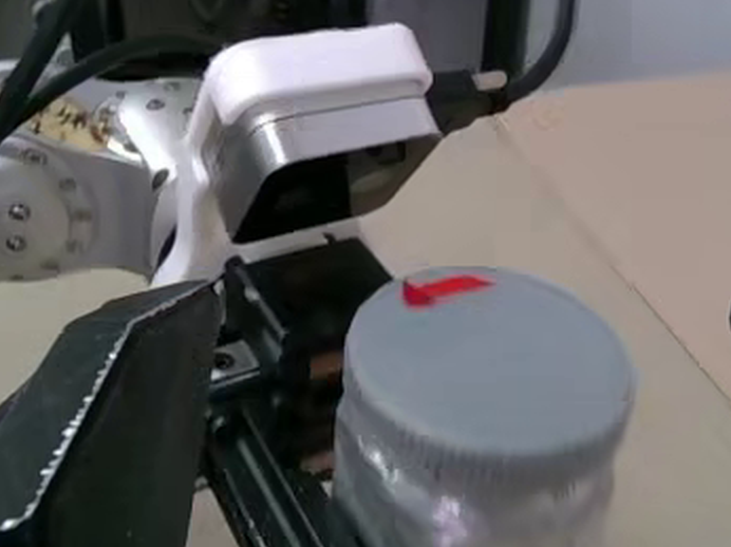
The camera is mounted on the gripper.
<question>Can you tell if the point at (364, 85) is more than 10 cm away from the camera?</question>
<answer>Yes</answer>
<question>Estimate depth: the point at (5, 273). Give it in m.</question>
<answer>Somewhere near 0.294 m.</answer>
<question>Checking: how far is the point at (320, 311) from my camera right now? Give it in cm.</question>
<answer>19.7 cm or so.</answer>
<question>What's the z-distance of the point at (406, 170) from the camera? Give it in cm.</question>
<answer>It's about 19.4 cm away.</answer>
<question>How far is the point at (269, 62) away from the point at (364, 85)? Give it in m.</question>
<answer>Approximately 0.020 m.</answer>
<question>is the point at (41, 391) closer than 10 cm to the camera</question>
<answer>Yes</answer>
